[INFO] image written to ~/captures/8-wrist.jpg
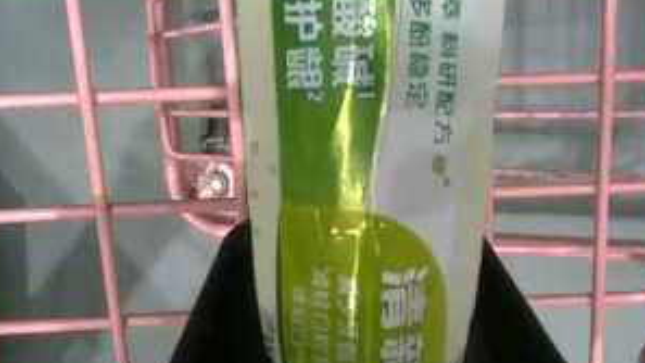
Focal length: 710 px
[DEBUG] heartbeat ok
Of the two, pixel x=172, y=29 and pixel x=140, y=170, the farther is pixel x=140, y=170.
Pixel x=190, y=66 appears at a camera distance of 0.650 m.
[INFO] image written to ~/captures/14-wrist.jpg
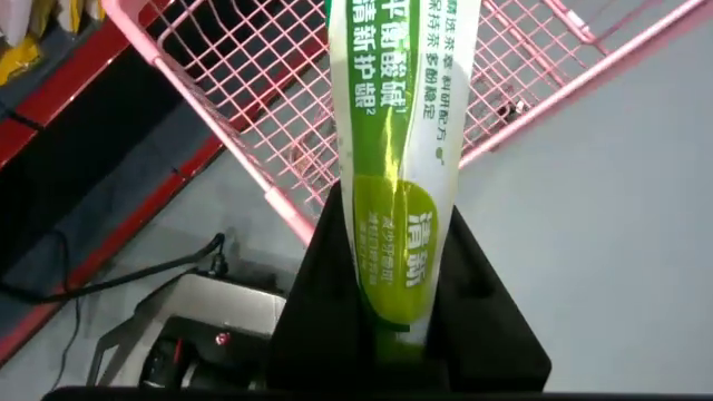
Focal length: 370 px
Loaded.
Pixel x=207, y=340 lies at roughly 0.790 m from the camera.
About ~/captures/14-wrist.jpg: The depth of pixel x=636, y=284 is 0.965 m.
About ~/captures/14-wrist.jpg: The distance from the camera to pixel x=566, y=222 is 0.971 m.
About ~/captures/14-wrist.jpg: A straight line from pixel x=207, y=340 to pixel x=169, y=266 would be 0.357 m long.
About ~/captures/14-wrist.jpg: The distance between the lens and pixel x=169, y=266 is 1.052 m.
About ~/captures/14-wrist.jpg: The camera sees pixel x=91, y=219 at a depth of 0.965 m.
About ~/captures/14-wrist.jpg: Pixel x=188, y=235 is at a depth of 1.051 m.
